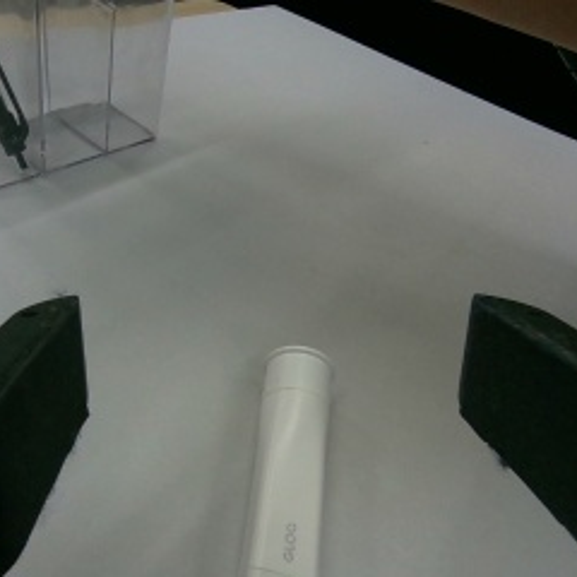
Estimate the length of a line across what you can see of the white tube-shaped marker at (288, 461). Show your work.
Actual span: about 2.1 cm
Opposite edges: (255, 459), (322, 464)
Apparent span = sqrt((322 - 255)^2 + (464 - 459)^2) = 67 px
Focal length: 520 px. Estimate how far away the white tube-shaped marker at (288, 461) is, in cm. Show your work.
Distance from the camera = focal length * actual span / apparent span = 520 * 2.1 / 67 = 16.3 cm
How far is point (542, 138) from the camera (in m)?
0.465
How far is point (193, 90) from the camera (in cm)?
39.4
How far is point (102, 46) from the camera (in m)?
0.254
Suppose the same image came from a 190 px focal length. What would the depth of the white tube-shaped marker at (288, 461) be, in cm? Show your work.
Distance from the camera = focal length * actual span / apparent span = 190 * 2.1 / 67 = 6.0 cm
